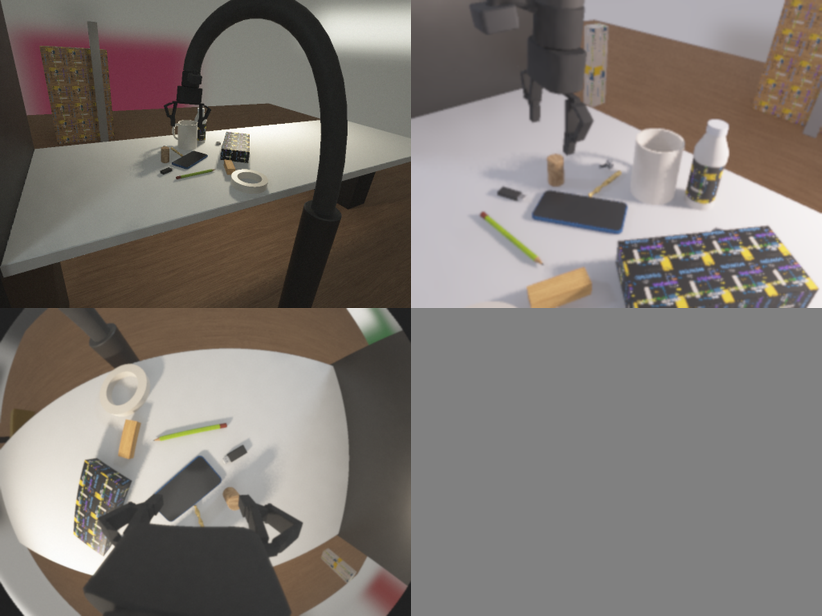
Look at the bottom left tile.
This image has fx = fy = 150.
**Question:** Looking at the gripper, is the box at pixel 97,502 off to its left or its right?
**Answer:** Left.

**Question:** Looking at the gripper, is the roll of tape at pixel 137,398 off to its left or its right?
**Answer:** Left.

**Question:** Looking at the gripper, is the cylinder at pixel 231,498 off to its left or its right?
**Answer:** Right.

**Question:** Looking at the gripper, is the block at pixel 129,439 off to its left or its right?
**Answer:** Left.

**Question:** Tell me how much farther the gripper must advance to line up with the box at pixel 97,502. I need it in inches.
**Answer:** 2.8 in.

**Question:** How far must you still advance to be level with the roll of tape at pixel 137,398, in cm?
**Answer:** 11.6 cm.

